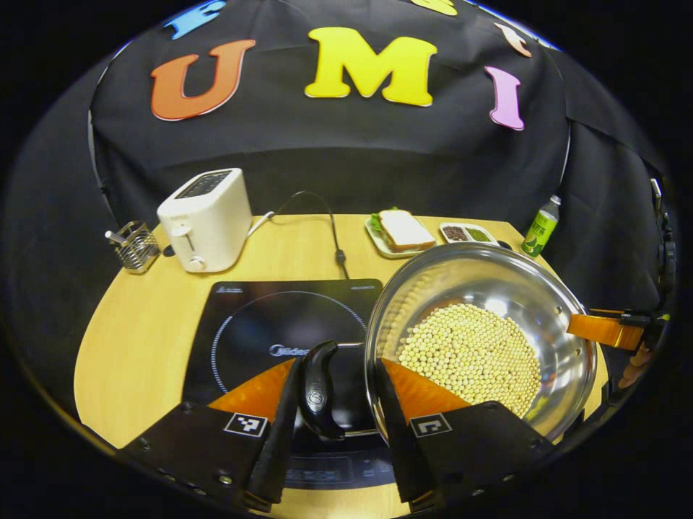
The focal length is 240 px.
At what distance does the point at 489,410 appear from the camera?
2.33 inches

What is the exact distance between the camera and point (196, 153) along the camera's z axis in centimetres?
48.3

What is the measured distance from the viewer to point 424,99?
48.8cm

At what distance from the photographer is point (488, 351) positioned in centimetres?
19.5

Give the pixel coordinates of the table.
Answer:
[130, 338]

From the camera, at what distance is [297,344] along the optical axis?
247 mm

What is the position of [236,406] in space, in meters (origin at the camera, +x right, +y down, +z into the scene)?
(-0.050, 0.075, 0.075)

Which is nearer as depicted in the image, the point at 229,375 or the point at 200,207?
the point at 229,375

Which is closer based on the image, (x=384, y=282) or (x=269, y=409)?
(x=269, y=409)

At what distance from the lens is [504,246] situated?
542 mm

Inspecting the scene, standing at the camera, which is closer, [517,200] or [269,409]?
[269,409]

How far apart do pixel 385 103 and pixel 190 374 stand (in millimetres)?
766

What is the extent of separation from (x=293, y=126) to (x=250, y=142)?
12.6 centimetres

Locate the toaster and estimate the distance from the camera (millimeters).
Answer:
(203, 219), 314 millimeters

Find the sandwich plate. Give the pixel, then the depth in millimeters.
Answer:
(402, 233), 492 millimeters

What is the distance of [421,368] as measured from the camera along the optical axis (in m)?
0.185

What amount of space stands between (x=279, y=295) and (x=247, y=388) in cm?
21.6

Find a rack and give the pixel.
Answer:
(134,246)

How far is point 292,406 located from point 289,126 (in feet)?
2.130

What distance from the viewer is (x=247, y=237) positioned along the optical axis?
1.645 feet

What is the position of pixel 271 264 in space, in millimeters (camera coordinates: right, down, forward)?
(-148, 10, 437)

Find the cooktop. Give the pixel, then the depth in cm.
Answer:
(275, 338), 25.0 cm

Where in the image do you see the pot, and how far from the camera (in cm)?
(485, 324), 21.7 cm
